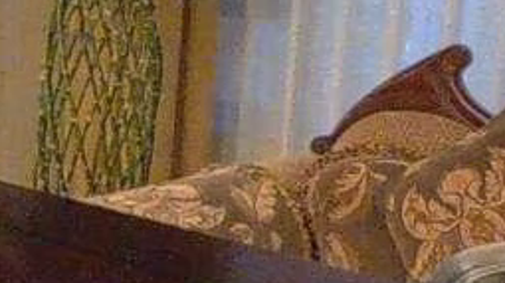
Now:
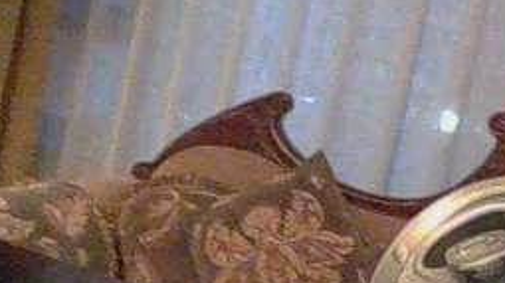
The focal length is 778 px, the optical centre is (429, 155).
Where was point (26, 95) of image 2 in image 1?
[199, 84]
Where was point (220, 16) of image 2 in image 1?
out of view
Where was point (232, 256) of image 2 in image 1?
[432, 227]
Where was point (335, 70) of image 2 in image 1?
[504, 18]
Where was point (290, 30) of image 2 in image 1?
out of view
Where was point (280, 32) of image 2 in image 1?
out of view
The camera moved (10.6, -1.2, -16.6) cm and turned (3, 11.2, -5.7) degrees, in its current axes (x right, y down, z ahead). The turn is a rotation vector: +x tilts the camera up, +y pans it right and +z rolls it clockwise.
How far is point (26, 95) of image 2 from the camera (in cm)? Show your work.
Match in image 1: (199, 84)
Lens distortion: small
Corrected for the turn = (199, 84) rotated by (-3, -11.2, 5.7) degrees = (30, 89)
Disparity in y = 89 - 95 = -6 px, too small to triangulate
Depth: about 272.1 cm
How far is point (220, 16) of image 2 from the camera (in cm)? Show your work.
Match in image 1: out of view, so can't triangulate
Depth: about 266.0 cm
